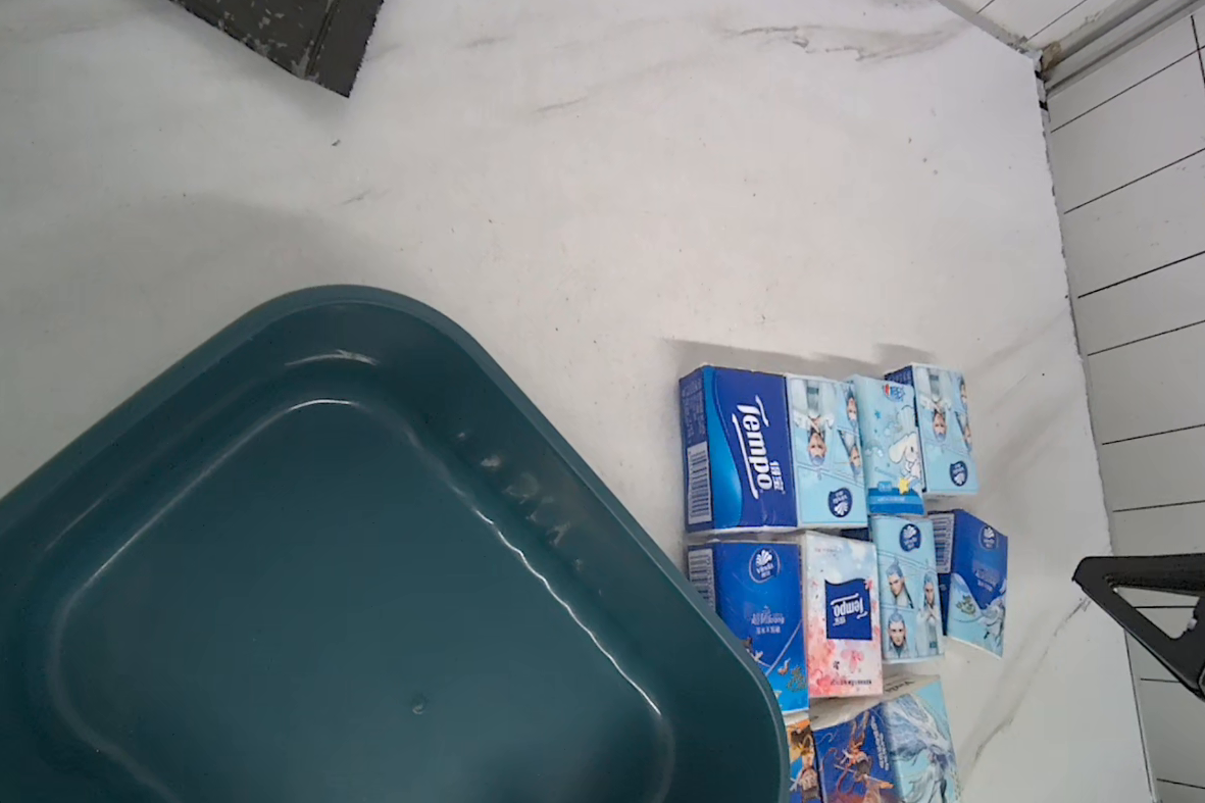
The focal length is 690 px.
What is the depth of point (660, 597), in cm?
25.4
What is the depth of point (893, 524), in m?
0.370
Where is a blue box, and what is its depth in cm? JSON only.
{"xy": [939, 387], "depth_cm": 41.5}
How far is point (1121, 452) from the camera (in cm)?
60.4
